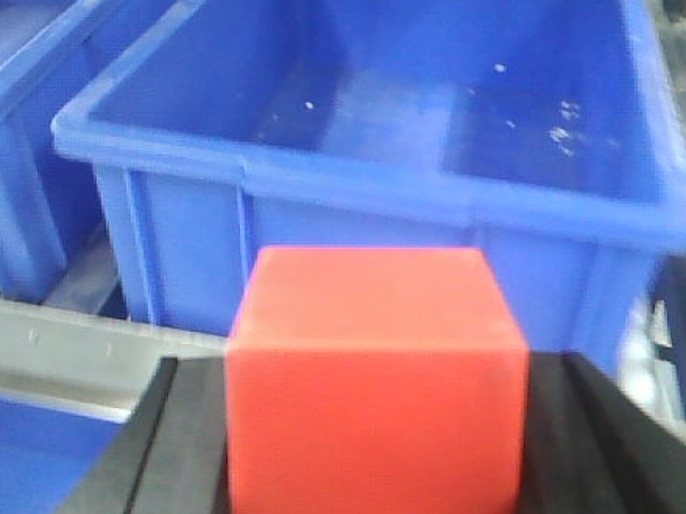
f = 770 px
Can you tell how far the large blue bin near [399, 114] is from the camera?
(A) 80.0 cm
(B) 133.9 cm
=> A
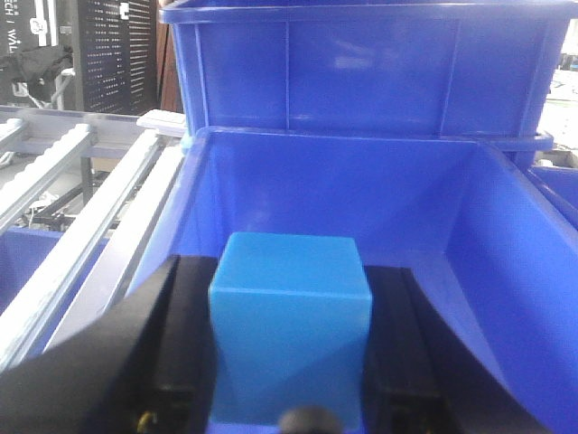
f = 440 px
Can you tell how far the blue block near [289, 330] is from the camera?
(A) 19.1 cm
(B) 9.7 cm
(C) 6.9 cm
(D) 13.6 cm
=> B
